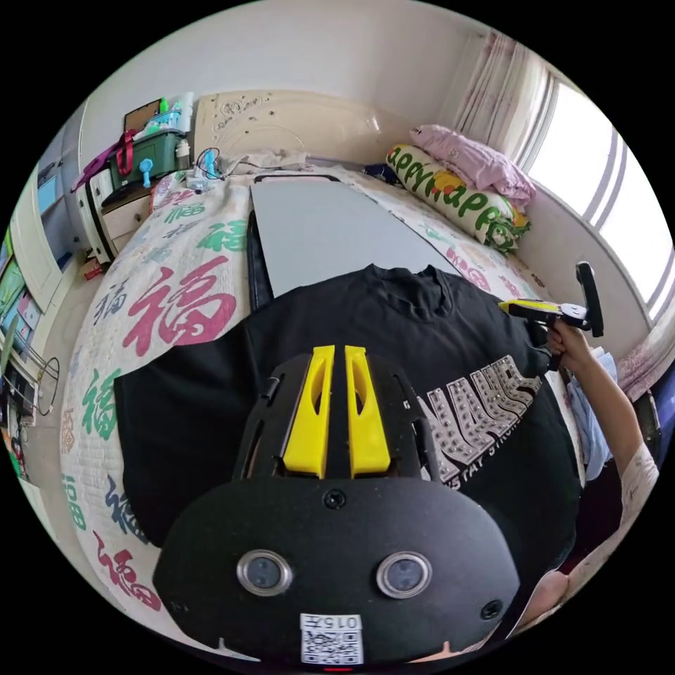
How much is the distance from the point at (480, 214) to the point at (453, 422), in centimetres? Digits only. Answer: 129.0
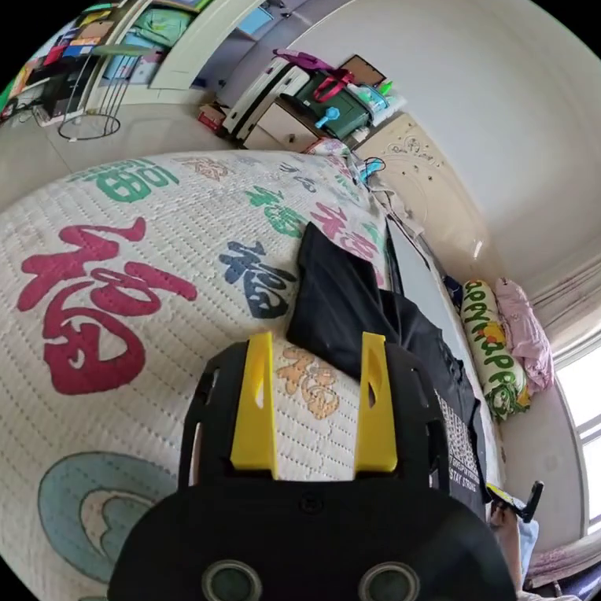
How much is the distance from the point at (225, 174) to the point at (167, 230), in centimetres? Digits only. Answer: 22.0
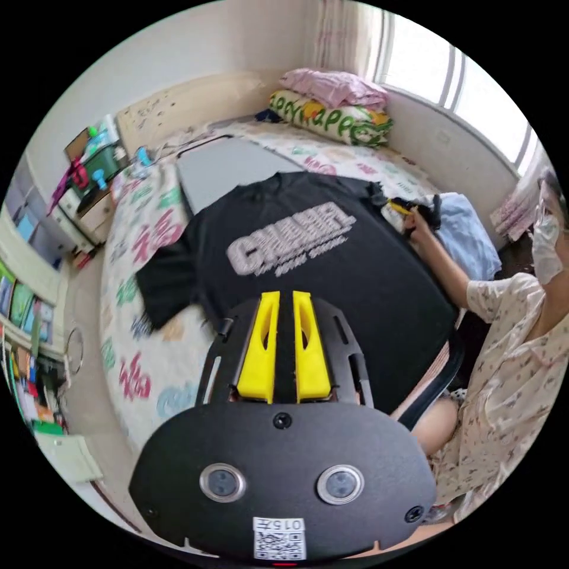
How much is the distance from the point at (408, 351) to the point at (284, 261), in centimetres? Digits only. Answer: 45.5
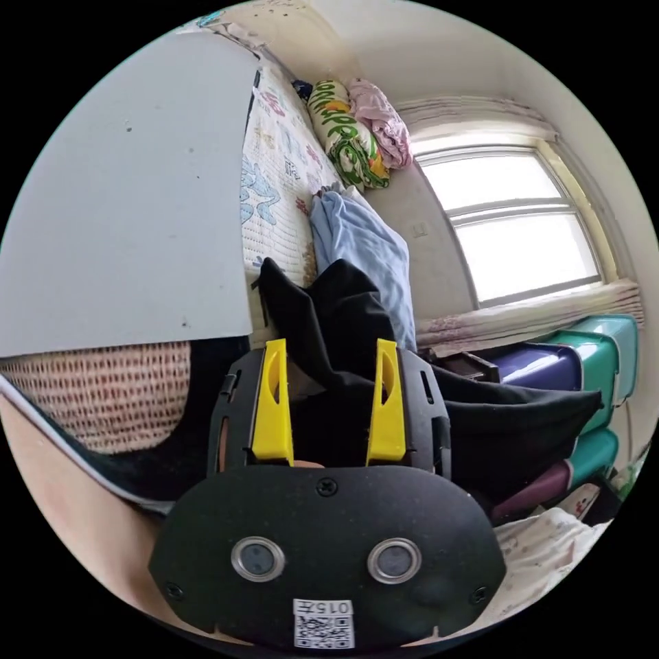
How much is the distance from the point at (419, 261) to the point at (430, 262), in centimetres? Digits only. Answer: 8.6
